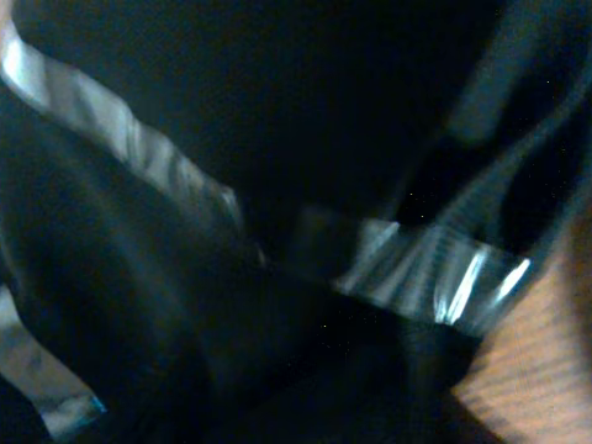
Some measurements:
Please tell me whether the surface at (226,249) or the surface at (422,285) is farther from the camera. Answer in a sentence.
Of the surface at (226,249) and the surface at (422,285), the camera is farther from the surface at (226,249).
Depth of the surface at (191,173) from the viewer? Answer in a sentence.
From the viewpoint of this photo, the surface at (191,173) is 117 mm away.
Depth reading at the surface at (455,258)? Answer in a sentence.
The surface at (455,258) appears at a camera distance of 86 mm.
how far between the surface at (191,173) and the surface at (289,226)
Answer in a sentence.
The direct distance between the surface at (191,173) and the surface at (289,226) works out to 35 mm.
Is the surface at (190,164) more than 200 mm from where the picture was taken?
No
